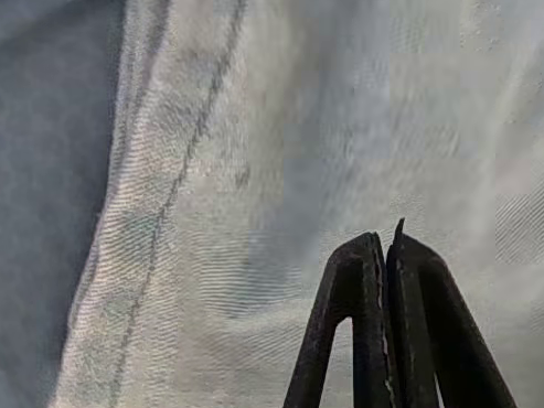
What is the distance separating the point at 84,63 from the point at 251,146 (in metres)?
0.046

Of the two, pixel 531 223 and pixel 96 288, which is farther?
pixel 531 223

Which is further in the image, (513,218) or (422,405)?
(513,218)

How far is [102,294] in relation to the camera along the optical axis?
0.595ft

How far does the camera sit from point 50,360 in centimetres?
20.4

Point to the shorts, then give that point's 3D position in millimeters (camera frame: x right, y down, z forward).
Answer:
(496, 96), at (66, -31, 211)

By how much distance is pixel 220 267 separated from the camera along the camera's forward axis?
0.640 ft

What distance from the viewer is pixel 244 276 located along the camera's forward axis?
19.9 centimetres

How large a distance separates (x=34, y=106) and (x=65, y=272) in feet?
0.146

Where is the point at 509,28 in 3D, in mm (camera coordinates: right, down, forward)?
(68, -50, 206)

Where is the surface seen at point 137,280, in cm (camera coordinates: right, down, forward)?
(-3.4, 2.0, 18.5)

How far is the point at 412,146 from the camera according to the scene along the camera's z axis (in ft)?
0.663

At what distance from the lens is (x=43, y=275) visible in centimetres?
19.5

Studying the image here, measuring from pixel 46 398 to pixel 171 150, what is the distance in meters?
0.085

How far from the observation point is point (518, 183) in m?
0.222

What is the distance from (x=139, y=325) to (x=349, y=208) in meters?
0.066

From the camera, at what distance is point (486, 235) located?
8.72 inches

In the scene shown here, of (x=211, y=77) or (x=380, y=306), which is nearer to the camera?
(x=380, y=306)
